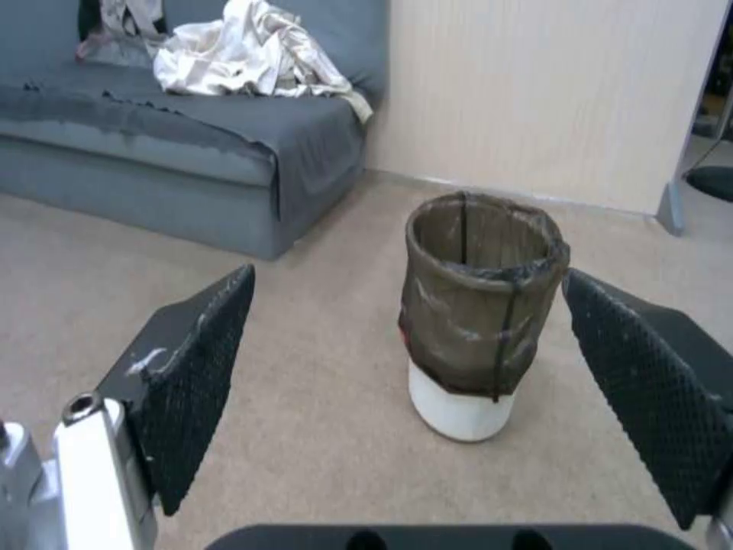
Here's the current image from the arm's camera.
[request] The spot at (137, 46) — depth (inches)?
[reply] approx. 62.5 inches
[request] Locate the trash can with one point.
[reply] (480, 317)
